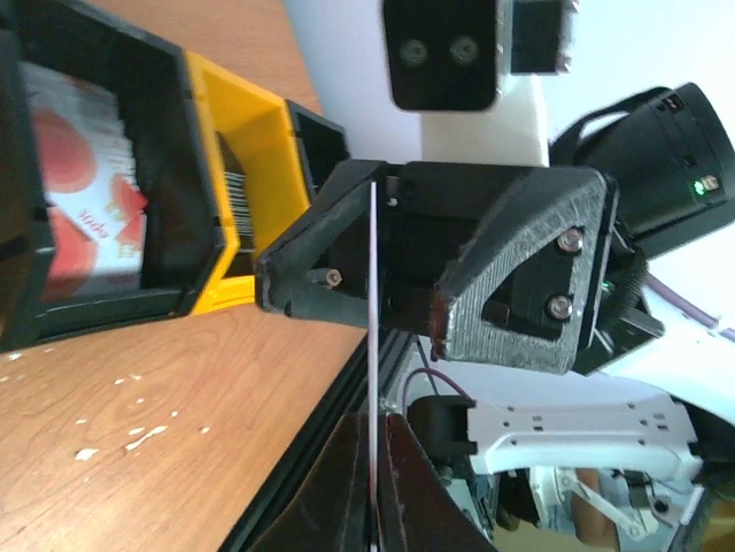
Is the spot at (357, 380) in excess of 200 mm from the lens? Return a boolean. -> True
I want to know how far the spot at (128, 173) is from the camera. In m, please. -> 0.306 m
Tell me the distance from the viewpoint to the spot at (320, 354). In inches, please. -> 20.6 in
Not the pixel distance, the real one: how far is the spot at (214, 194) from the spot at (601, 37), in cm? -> 53.7 cm
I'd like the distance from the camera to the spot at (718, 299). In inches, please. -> 22.1 in
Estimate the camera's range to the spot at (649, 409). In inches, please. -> 16.2 in
